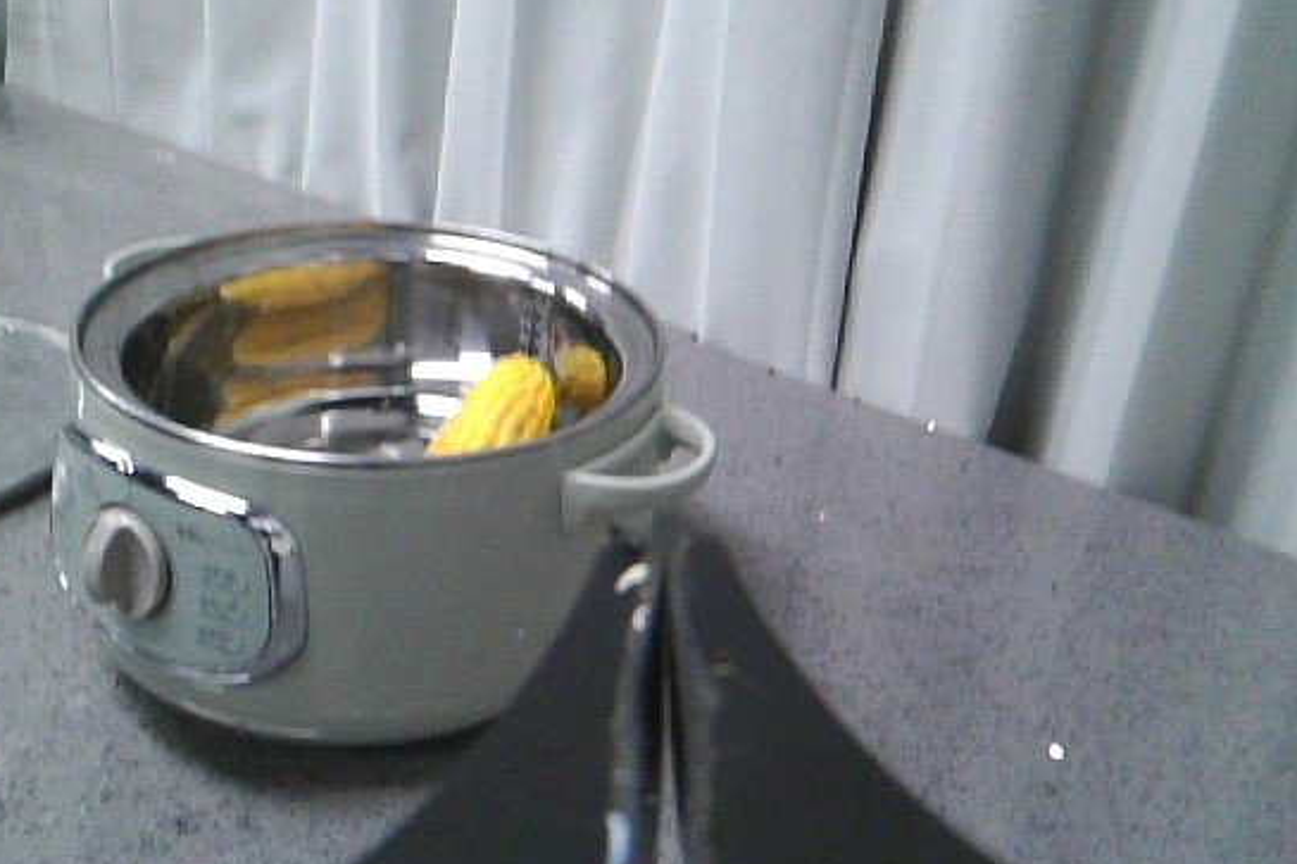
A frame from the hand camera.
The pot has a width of 22.1 centimetres.
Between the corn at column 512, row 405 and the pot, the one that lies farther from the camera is the corn.
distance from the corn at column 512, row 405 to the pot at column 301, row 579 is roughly 15.3 centimetres
